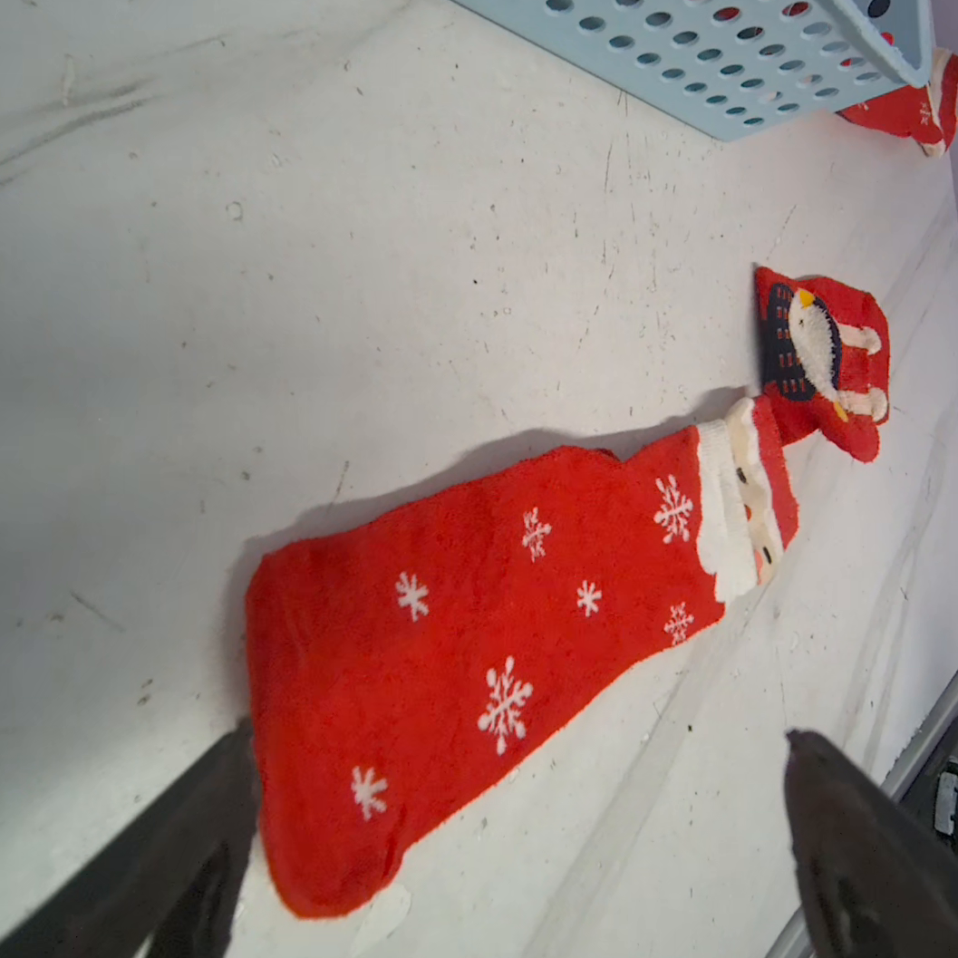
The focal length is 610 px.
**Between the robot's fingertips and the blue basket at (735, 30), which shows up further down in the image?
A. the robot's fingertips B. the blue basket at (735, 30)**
A

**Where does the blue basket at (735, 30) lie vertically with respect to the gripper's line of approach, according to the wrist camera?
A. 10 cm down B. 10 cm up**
B

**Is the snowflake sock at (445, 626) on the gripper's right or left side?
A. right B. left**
B

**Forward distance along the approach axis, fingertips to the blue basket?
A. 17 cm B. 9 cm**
A

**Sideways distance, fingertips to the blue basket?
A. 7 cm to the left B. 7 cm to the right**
B

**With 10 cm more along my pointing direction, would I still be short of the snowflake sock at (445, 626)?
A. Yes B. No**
B

